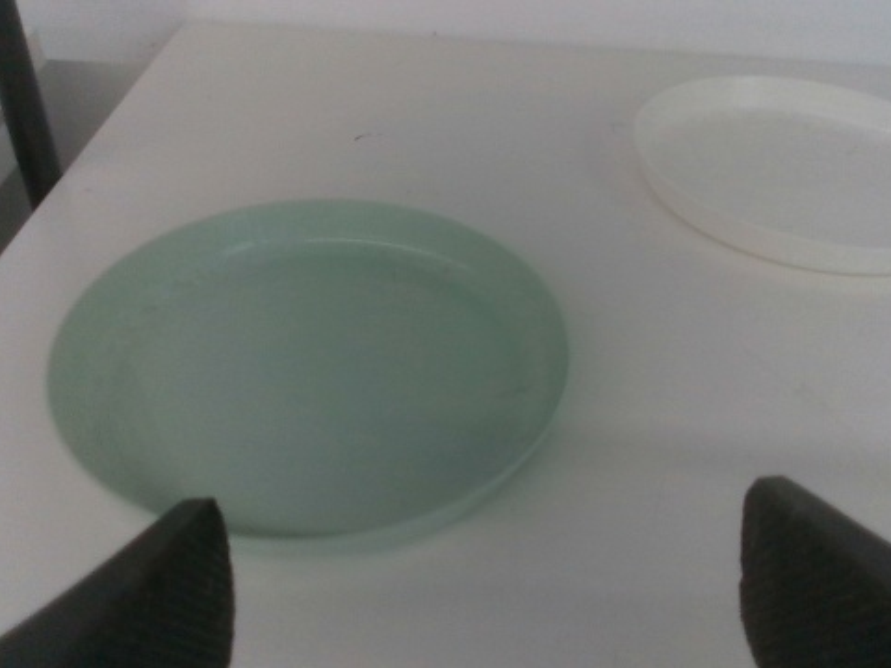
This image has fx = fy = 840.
how much distance between gripper fingers and the white bowl at [819, 171]
In m, please. Number only.
Answer: 0.413
how far ahead along the gripper direction is the dark post at [12, 91]
In m, please. Number only.
Answer: 0.300
how much left or right till im lined up with the mint green bowl at [307, 364]
In m, please. Number only. Count right as positive.
Answer: -0.065
